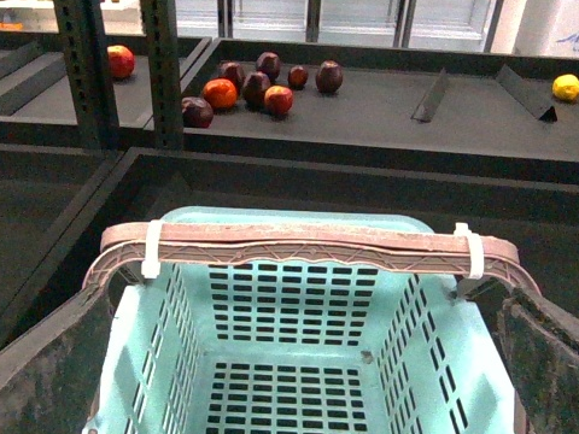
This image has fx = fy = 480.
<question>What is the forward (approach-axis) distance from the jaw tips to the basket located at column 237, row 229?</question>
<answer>171 mm</answer>
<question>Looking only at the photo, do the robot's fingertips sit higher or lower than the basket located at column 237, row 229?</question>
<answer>lower</answer>
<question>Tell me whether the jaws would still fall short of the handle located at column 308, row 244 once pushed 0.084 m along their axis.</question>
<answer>yes</answer>
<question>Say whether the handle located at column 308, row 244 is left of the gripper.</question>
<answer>no</answer>
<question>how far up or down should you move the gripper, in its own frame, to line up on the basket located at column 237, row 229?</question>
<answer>down by 97 mm</answer>
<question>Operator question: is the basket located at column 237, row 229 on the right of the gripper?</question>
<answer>no</answer>
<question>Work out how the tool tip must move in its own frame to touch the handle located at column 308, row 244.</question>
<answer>right by 21 mm / down by 101 mm / forward by 161 mm</answer>
